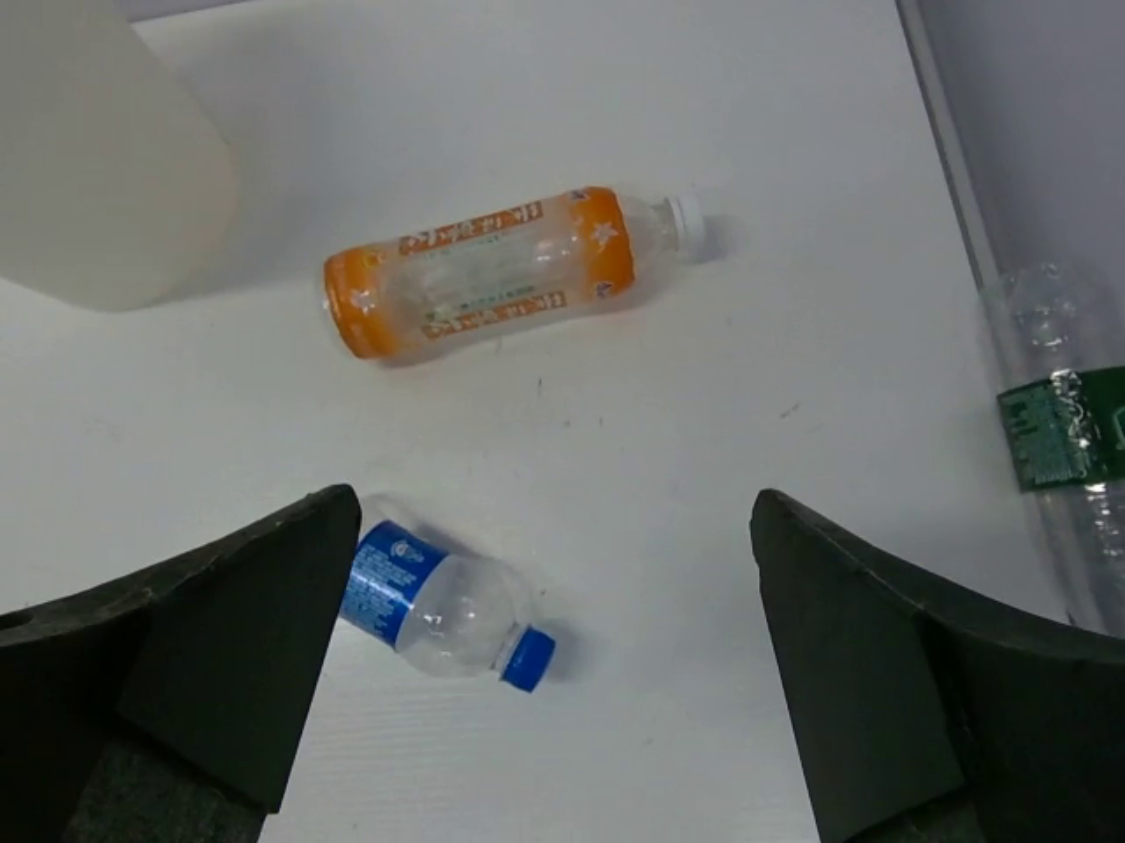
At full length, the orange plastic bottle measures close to 212 millimeters.
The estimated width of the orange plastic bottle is 60 millimeters.
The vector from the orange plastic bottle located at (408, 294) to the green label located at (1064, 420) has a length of 341 millimeters.
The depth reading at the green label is 337 millimeters.
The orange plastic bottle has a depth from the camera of 374 millimeters.
